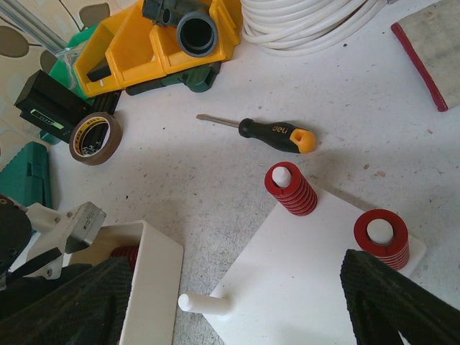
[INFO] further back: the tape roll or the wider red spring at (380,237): the tape roll
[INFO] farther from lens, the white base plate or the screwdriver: the screwdriver
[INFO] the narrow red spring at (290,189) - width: 3 centimetres
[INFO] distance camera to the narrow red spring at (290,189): 22 centimetres
